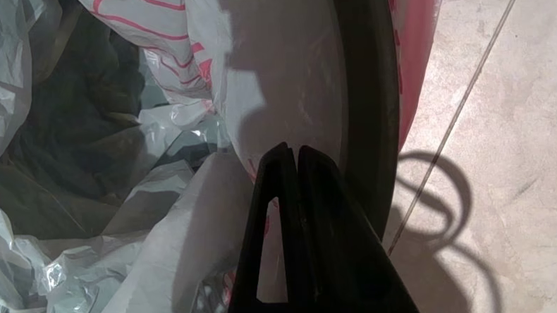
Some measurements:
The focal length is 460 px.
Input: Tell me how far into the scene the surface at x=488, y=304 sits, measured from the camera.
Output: 37.6cm
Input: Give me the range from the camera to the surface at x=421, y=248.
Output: 37.8cm
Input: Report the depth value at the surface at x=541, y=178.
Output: 35.2cm
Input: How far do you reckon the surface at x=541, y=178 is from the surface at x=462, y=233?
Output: 7.2cm
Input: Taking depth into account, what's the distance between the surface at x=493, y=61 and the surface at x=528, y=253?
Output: 15.4cm
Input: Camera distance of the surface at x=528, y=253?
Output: 36.4cm
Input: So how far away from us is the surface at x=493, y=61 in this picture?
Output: 34.4cm
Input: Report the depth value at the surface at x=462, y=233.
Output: 37.0cm
